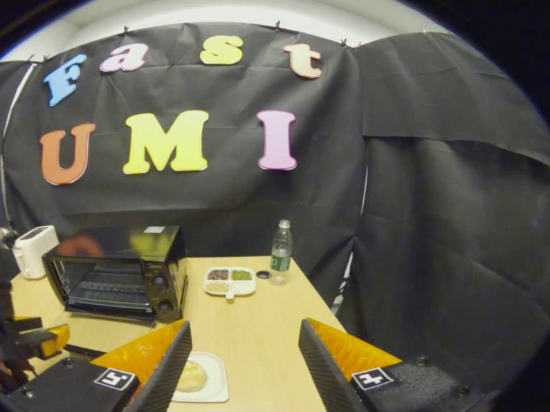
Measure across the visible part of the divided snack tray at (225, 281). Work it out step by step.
Actual size ≈ 15.1 cm
Edges: (203, 282), (254, 282)
Size in the image = 254 - 203 = 51 px
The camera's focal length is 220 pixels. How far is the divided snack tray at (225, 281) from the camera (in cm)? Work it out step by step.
Distance from the camera = focal length · actual size / size in the image = 220 · 15.1 / 51 = 65.1 cm
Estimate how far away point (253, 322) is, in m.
0.501
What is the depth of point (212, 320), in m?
0.507
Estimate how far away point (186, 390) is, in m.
0.295
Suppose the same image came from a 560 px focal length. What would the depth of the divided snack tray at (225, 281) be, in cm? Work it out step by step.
Distance from the camera = focal length · actual size / size in the image = 560 · 15.1 / 51 = 165.8 cm
